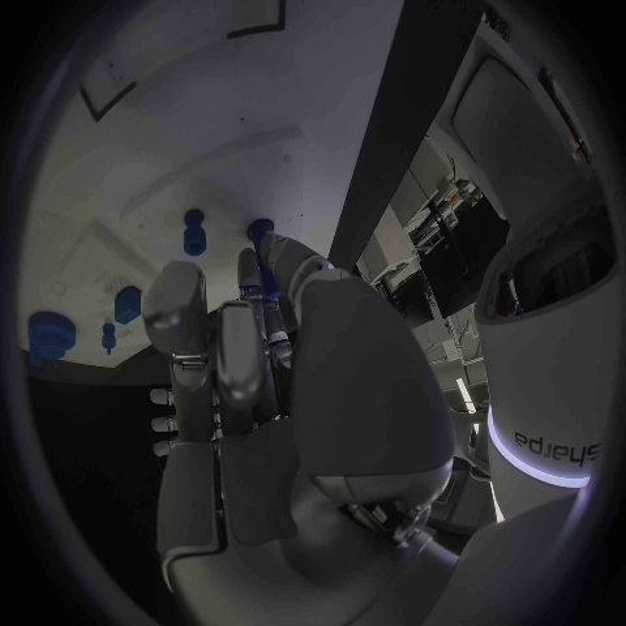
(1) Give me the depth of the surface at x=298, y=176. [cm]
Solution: 10.1 centimetres
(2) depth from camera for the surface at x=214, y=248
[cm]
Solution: 11.9 centimetres
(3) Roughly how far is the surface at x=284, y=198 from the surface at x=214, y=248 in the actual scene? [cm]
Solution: 6.1 centimetres
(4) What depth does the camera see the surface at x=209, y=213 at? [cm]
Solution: 9.2 centimetres
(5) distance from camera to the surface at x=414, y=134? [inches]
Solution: 4.2 inches
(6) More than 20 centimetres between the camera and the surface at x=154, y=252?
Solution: no
